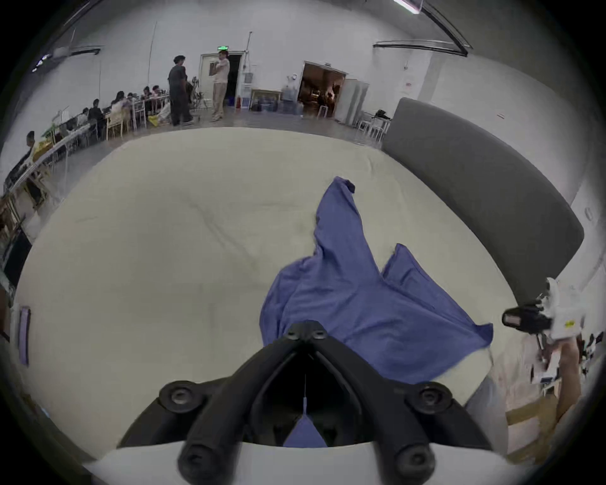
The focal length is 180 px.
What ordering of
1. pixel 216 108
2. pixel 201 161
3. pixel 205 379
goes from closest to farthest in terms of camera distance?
pixel 205 379 < pixel 201 161 < pixel 216 108

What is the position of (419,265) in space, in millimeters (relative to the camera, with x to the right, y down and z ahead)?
(298, 58, 395)

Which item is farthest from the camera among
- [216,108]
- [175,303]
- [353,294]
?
[216,108]

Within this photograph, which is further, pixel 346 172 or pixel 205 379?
pixel 346 172

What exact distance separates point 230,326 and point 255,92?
6628mm

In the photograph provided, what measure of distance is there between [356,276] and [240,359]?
24.8cm

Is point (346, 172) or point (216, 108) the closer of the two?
point (346, 172)

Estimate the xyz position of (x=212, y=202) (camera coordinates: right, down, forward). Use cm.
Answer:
(-22.6, -10.0, 40.5)

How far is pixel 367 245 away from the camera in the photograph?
15.76 inches

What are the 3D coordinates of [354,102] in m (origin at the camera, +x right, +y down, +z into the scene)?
(1.749, -4.801, 4.746)

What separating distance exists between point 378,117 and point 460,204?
5.535m

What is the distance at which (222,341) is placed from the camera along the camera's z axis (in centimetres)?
21.2

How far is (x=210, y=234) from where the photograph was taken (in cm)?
33.8

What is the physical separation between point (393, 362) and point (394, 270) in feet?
0.649

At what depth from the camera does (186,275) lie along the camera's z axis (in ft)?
0.871

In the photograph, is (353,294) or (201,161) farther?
(201,161)

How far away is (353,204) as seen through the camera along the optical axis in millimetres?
486

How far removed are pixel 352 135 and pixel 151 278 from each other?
5471 millimetres

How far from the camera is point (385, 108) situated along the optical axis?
18.824ft

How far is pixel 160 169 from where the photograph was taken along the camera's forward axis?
486 mm

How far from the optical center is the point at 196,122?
2.949 m

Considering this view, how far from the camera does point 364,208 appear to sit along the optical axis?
0.522 m

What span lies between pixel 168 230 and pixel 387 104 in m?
8.756
